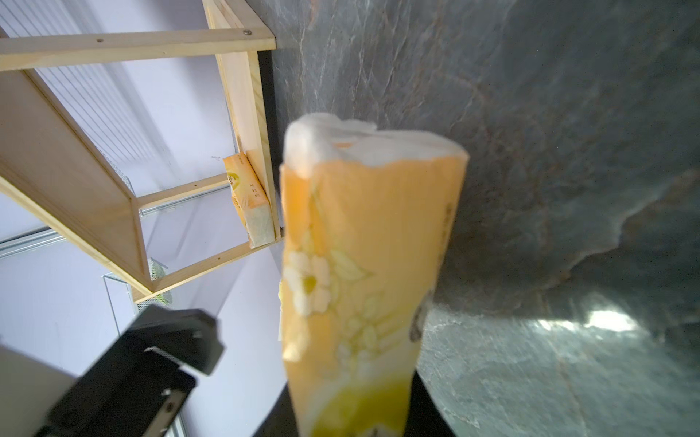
Operator: Estimate the camera's range to the surface at [519, 122].
[A] 75 mm
[B] 134 mm
[C] 42 mm
[D] 23 mm
Robot: [A] 75 mm
Operator: What's the depth of the surface at [397, 113] in this frame?
[A] 116 mm
[B] 207 mm
[C] 65 mm
Robot: [A] 116 mm
Operator: What's the depth of the surface at [470, 110] in this frame?
[A] 52 mm
[B] 87 mm
[C] 144 mm
Robot: [B] 87 mm
